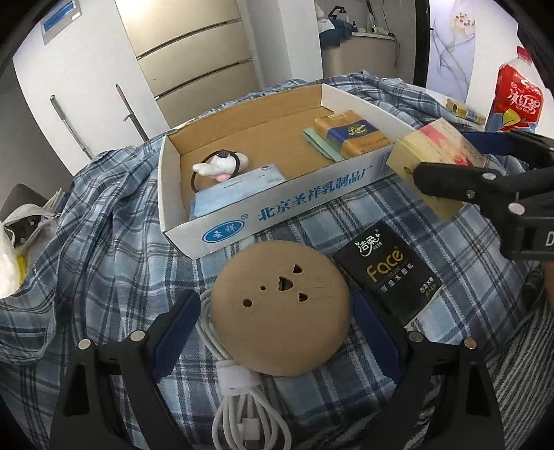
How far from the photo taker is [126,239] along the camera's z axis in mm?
179

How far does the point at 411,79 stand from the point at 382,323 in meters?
2.185

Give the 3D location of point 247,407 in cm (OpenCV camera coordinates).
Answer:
(-1.5, 9.0, 8.2)

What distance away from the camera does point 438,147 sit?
0.100 metres

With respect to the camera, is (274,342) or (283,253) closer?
(274,342)

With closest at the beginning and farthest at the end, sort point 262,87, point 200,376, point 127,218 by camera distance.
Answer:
point 200,376 → point 127,218 → point 262,87

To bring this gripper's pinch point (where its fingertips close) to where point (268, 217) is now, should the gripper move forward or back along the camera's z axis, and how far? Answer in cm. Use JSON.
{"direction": "forward", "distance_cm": 2.3}

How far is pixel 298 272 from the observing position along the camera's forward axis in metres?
0.123

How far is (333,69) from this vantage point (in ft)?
3.604

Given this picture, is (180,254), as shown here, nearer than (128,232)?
Yes

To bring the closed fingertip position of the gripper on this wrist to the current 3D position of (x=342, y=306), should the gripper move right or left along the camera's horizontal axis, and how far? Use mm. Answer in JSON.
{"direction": "right", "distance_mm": 36}

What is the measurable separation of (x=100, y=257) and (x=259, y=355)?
8.14 inches

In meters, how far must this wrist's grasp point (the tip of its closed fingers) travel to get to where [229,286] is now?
0.032

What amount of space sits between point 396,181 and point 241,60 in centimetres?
105.5

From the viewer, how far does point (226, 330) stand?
0.098 m

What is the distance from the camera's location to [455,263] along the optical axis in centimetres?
12.2

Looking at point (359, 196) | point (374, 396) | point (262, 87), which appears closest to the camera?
point (374, 396)

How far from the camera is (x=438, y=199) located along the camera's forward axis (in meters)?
0.097

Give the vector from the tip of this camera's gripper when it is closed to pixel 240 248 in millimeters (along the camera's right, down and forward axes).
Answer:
(-27, -23, 28)

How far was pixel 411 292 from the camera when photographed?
9.9 cm

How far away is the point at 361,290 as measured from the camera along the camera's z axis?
0.102 meters

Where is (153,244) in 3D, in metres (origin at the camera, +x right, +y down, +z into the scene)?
(-0.116, 0.010, 0.177)

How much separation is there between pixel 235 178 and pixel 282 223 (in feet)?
0.176

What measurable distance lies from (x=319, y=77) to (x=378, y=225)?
4.667 feet

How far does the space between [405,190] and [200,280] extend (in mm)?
194

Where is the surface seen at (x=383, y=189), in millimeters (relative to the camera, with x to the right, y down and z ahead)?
(97, -40, 173)

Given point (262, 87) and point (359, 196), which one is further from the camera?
point (262, 87)
